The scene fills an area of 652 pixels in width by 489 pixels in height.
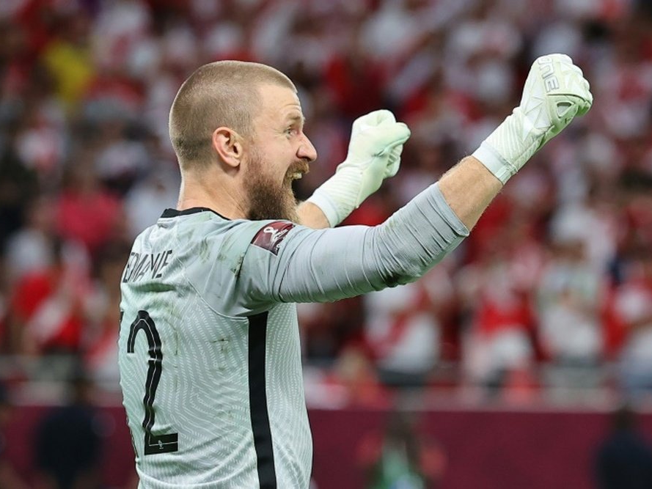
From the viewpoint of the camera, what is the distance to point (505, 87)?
82.4ft

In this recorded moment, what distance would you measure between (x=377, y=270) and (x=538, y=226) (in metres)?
17.2

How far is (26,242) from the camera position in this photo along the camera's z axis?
23.9 meters

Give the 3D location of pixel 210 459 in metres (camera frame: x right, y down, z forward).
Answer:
(-0.27, 0.49, 6.12)

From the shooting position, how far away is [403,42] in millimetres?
26750

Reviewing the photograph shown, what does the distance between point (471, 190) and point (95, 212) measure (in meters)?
19.0

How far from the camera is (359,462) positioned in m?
21.1

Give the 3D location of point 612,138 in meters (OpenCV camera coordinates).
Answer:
(2.51, -0.93, 23.42)

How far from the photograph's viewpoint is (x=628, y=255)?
20.7 meters

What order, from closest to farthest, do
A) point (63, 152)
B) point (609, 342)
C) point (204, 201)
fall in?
point (204, 201)
point (609, 342)
point (63, 152)

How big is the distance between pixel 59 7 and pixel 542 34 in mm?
6206

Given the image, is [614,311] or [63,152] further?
[63,152]

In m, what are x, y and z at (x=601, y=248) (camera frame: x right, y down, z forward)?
(2.19, 0.04, 21.27)

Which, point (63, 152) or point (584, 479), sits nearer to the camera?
point (584, 479)

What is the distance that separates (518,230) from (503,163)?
15958 mm

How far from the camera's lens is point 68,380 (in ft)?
69.1

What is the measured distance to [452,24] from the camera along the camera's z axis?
87.4 ft

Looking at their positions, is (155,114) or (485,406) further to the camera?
(155,114)

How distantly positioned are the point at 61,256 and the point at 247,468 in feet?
56.1

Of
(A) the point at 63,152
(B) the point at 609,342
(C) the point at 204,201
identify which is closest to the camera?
(C) the point at 204,201

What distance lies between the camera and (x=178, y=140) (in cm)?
644

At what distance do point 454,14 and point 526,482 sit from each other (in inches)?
288

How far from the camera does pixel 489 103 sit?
2480cm
